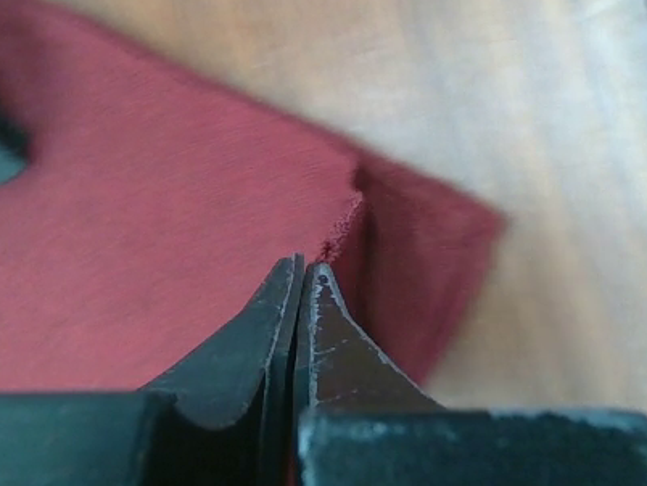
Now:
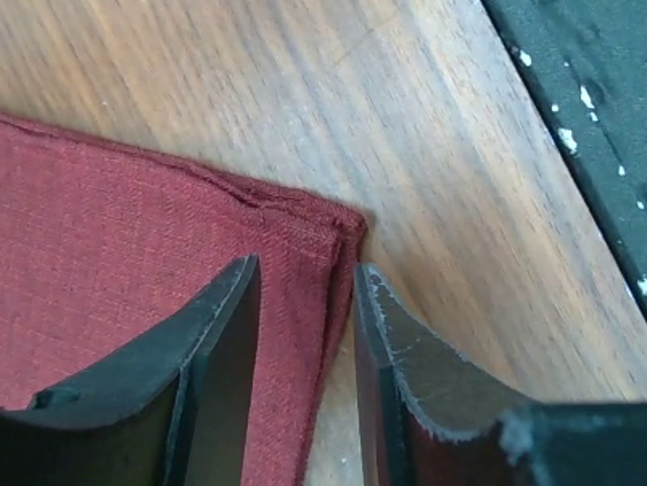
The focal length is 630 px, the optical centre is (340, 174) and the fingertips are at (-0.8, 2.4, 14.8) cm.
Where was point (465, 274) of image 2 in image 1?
[596, 294]
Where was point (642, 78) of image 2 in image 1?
out of view
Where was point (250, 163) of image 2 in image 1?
[395, 146]
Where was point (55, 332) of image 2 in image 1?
[176, 271]
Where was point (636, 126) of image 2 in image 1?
out of view
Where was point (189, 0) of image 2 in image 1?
out of view
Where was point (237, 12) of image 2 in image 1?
out of view
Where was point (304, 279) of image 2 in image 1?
[430, 268]
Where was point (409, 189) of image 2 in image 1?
[554, 200]
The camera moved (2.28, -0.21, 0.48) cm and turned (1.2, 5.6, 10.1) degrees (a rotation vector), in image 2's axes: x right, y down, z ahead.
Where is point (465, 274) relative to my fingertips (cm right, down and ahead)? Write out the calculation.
Match in image 1: (596, 294)
Lens distortion: small
Corrected for the turn = (596, 294) rotated by (-1.2, -5.6, -10.1) degrees = (545, 263)
Disparity in x = 545 − 465 = 80 px
Pixels from centre = 545 − 340 = 205 px
Depth = (focal length × move right − pixels from centre × move ahead) ÷ disparity = (630 × 2.28 − 205 × 0.48) ÷ 80 = (1436.4 − 98.4) ÷ 80 = 1338 ÷ 80 = 16.7 cm
Right of the camera = (x − centre x) × depth ÷ focal length = (465 − 340) × 16.7 ÷ 630 = 3.3 cm
Down from the camera = (y − centre y) × depth ÷ focal length = (274 − 174) × 16.7 ÷ 630 = 2.7 cm
From the fingertips = (right, down, depth) − fingertips = (3.3, 2.7, 16.7) − (-0.8, 2.4, 14.8) = (4.1, 0.3, 1.9) cm
Would the fingertips close on that exact spot? maybe
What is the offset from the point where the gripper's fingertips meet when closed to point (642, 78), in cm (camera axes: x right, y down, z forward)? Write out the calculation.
Match in image 1: out of view, so can't triangulate
Depth by eye ≈ 15.5 cm
Right of the camera = (x − centre x) × depth ÷ focal length = (642 − 340) × 15.5 ÷ 630 = 7.4 cm
Down from the camera = (y − centre y) × depth ÷ focal length = (78 − 174) × 15.5 ÷ 630 = -2.4 cm
From the fingertips = (right, down, depth) − fingertips = (7.4, -2.4, 15.5) − (-0.8, 2.4, 14.8) = (8.2, -4.8, 0.7) cm
Would the fingertips close on that exact spot? no
